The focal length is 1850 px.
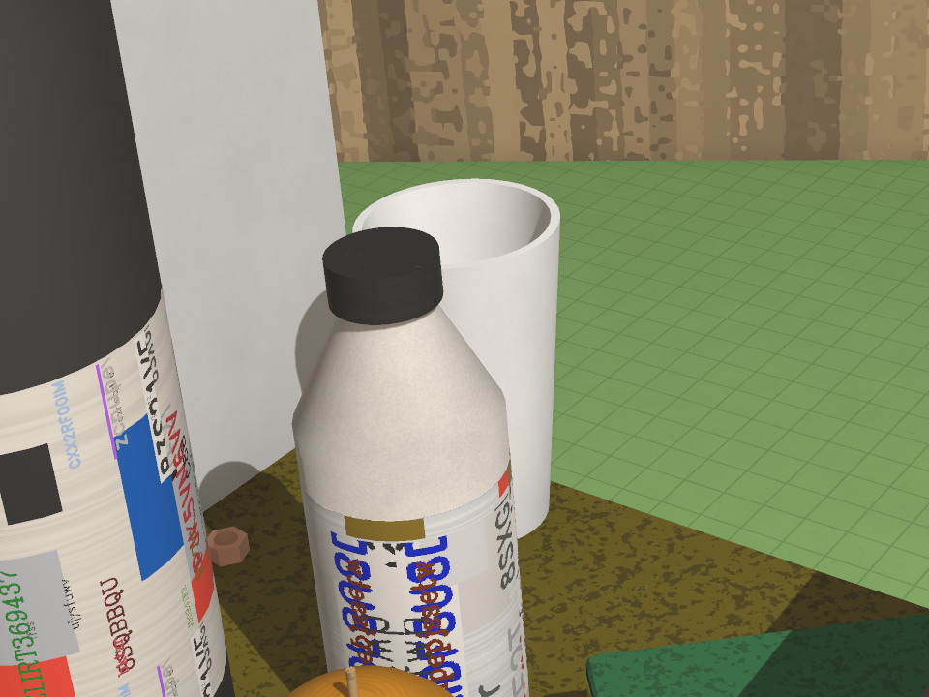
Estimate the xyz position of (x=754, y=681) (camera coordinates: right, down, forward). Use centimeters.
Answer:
(7.8, 9.0, 49.9)

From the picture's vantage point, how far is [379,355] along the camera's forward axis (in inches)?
18.48

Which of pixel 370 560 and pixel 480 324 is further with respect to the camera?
pixel 480 324

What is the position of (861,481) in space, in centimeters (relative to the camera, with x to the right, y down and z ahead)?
(46.6, 15.6, 216.9)

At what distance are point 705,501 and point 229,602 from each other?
1.59 metres

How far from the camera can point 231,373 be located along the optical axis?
2.142ft

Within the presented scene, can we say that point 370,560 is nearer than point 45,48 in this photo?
No

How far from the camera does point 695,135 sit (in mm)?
2997

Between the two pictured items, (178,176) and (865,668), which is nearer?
(865,668)

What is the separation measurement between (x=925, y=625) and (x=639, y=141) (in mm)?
2545

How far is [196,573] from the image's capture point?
490 millimetres

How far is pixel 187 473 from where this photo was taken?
0.48 m

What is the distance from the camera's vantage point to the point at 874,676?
497mm

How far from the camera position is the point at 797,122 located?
9.698ft

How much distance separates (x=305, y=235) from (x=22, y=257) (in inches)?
10.14

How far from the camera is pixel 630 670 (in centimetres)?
50.7

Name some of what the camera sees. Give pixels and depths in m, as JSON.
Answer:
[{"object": "bottle", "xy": [408, 478], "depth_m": 0.472}]

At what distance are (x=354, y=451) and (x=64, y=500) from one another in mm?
74
